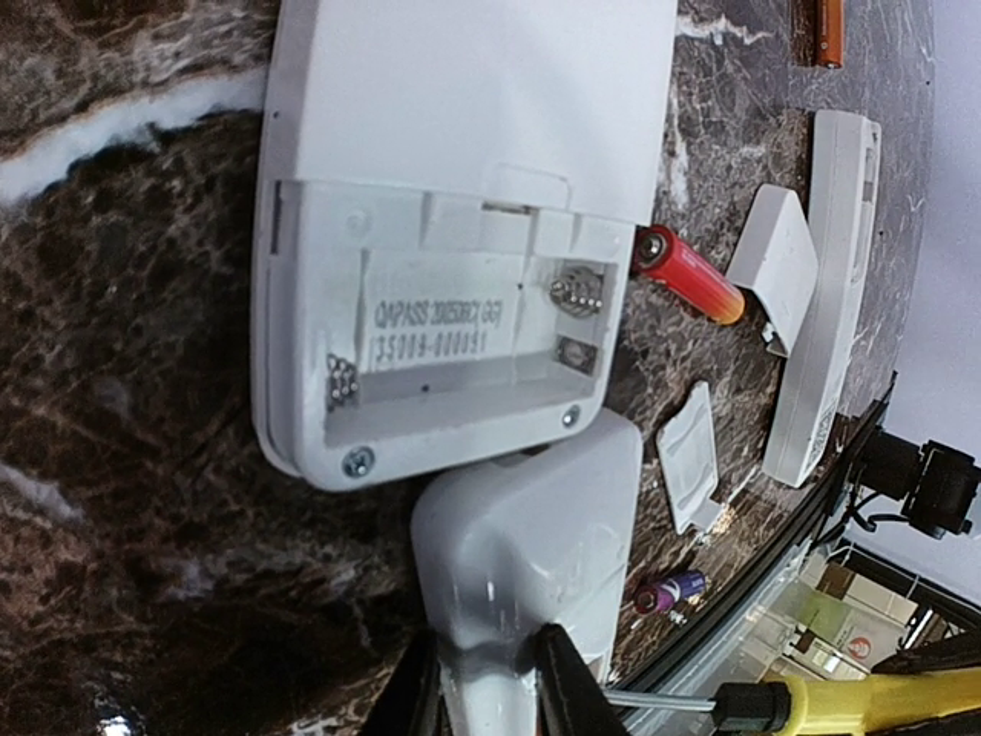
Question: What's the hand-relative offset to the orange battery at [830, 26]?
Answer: 4.7 inches to the right, then 5.7 inches up, then 4.0 inches forward

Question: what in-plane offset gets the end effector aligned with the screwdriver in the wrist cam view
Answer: 3.0 inches to the right, then 1.2 inches down

